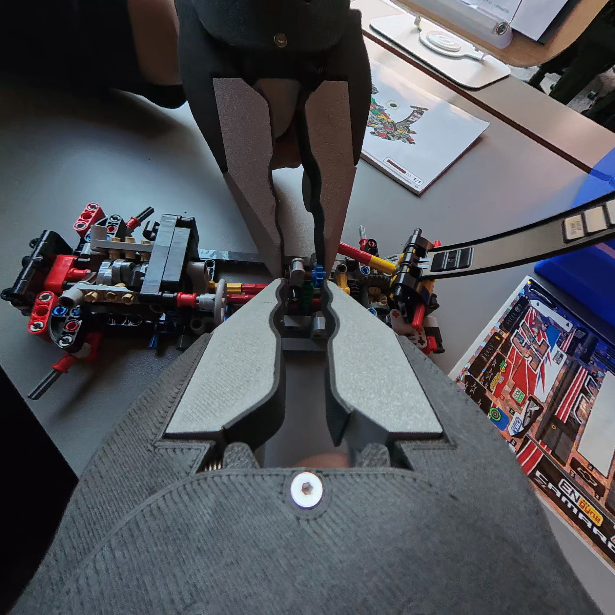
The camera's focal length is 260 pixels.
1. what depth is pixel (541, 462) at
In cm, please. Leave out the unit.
16.8
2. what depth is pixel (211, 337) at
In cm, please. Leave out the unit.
9.3
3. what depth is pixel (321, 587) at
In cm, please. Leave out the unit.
3.9
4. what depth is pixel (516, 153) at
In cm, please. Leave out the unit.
34.3
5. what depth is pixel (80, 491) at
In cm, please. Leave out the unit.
5.2
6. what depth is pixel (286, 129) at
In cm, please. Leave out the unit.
16.6
